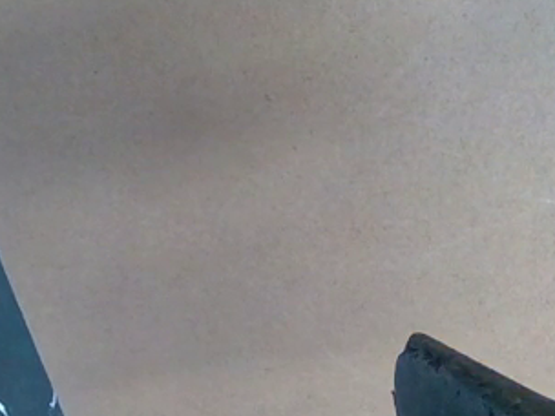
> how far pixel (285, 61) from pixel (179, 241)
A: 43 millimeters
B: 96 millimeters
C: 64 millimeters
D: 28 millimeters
C
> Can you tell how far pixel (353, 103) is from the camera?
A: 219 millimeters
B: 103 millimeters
A
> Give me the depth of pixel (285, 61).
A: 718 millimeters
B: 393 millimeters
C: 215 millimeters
C
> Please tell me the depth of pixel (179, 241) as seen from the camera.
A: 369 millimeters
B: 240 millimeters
B
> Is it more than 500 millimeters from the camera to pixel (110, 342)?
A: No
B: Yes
A
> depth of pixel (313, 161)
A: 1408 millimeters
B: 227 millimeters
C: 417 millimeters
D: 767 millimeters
B
